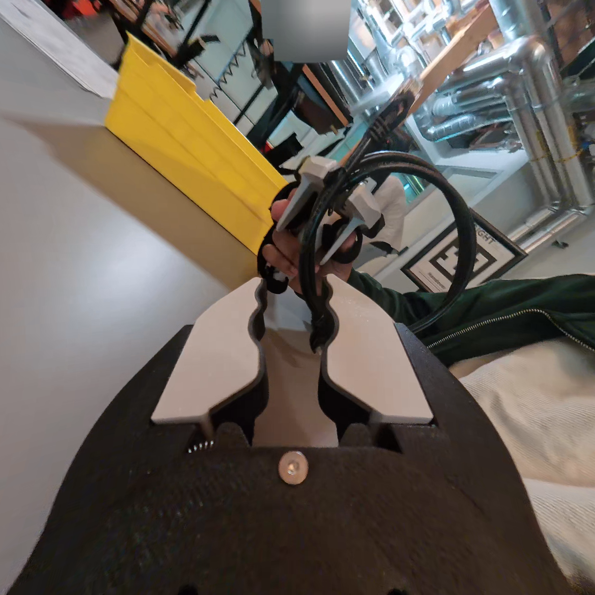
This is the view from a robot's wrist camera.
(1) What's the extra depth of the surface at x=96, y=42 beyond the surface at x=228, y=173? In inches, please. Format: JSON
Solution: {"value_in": 71.3}
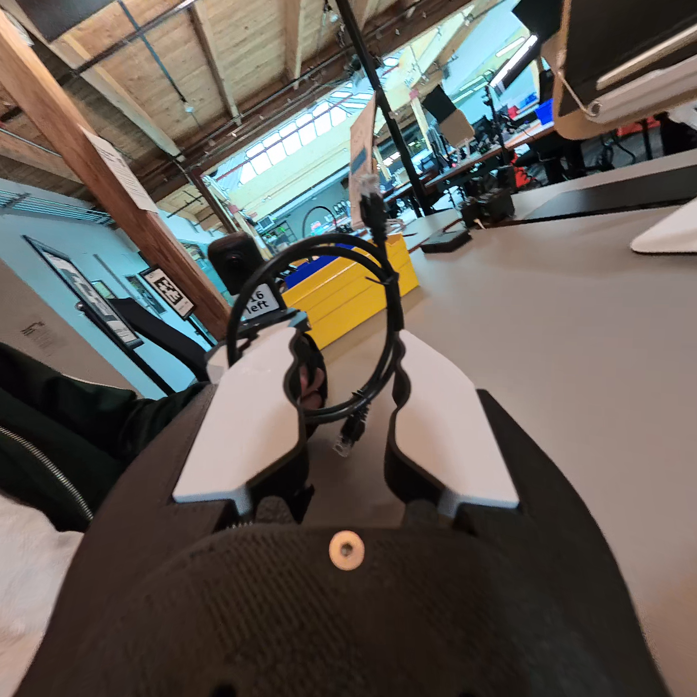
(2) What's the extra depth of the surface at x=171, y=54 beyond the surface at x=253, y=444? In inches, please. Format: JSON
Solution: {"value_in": 134.8}
